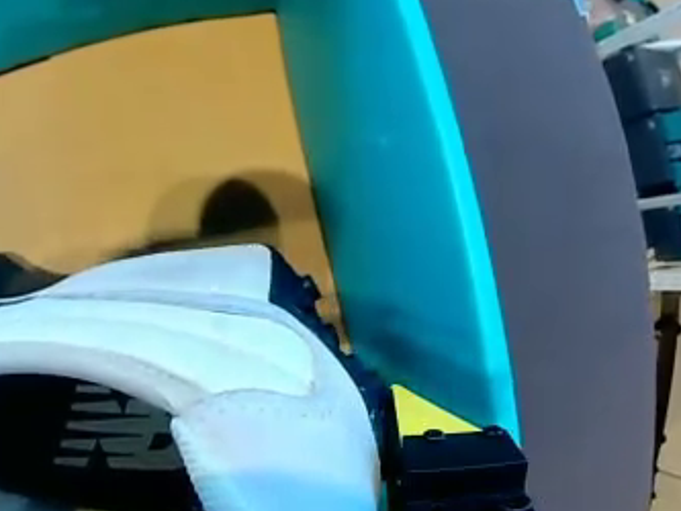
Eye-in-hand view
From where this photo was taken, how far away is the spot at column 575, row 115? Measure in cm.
32.6cm
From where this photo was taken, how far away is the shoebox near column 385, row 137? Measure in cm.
15.1cm
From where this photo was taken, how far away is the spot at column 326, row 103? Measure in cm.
19.5cm
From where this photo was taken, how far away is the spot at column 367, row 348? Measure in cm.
22.9cm
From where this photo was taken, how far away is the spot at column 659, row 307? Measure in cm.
150.7cm
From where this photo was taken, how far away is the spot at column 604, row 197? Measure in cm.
33.5cm
